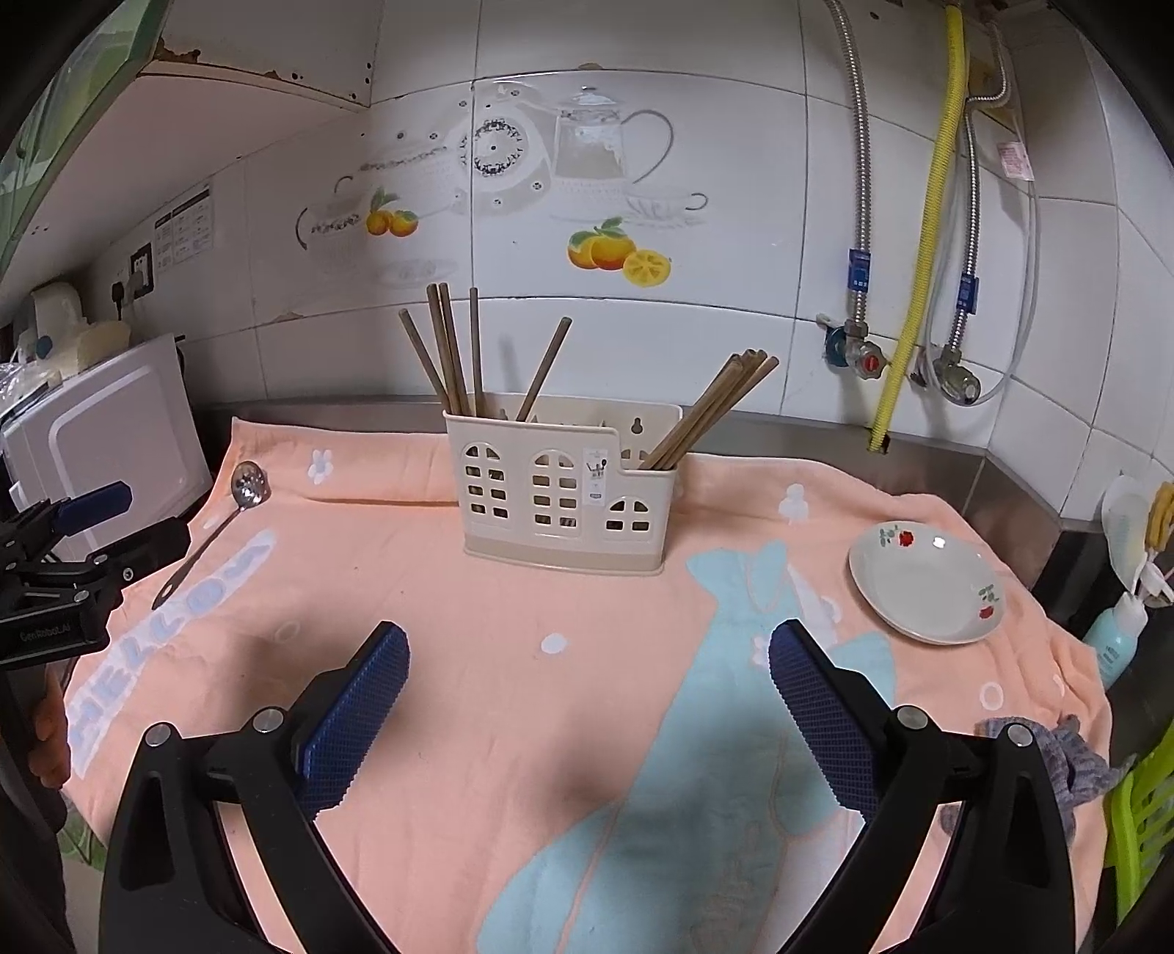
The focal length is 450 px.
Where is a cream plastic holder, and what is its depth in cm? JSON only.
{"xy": [552, 488], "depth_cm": 36.9}
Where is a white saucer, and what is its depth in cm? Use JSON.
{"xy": [927, 581], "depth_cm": 36.8}
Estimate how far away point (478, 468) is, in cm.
37.7
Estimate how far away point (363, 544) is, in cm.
43.1
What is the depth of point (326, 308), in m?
0.438
